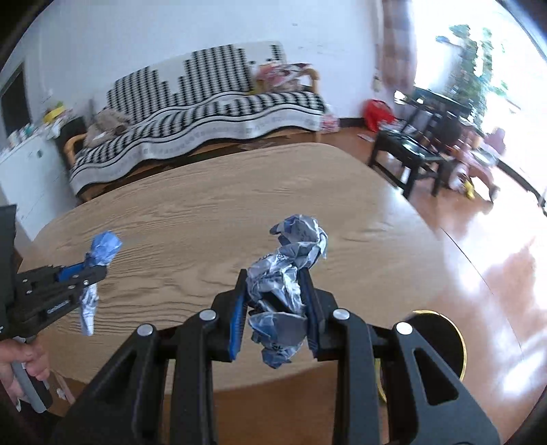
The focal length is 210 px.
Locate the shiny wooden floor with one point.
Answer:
(496, 291)

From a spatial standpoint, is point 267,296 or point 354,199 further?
point 354,199

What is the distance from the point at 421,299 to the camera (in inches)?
8.39

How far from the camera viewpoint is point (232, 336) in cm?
7.0

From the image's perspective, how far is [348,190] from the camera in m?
0.395

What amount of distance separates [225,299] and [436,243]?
0.347m

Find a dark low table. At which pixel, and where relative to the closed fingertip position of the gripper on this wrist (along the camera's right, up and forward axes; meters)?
(410, 154), offset (0.749, 0.421, 0.805)

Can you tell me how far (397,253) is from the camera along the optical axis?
0.273 metres

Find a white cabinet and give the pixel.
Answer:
(27, 171)

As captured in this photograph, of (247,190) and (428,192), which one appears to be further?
(428,192)

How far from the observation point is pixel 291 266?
10.9 cm

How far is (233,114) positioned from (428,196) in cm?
128.4

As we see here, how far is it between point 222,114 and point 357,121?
66.67 inches

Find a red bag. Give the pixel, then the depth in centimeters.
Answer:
(376, 113), 184.9 centimeters

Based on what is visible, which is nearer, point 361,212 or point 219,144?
point 361,212

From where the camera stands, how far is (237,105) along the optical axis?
101.2 cm

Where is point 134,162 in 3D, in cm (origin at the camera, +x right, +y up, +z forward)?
(-79.5, 34.9, 95.9)

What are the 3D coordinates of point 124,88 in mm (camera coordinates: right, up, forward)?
(-1191, 1076, 1077)

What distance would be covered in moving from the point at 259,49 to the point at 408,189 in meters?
1.484

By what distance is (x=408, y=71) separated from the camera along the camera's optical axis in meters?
1.412

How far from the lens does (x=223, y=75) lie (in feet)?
4.147
